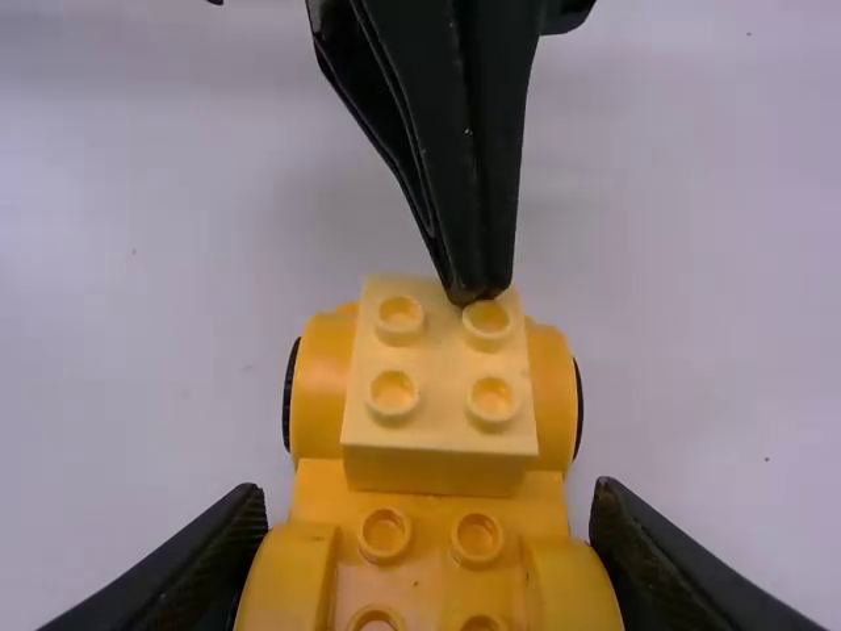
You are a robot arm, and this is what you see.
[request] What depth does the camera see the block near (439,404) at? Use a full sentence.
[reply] The block near (439,404) has a depth from the camera of 8.6 centimetres.
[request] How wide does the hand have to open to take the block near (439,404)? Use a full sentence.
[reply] The block near (439,404) is approximately 3.1 centimetres in width.
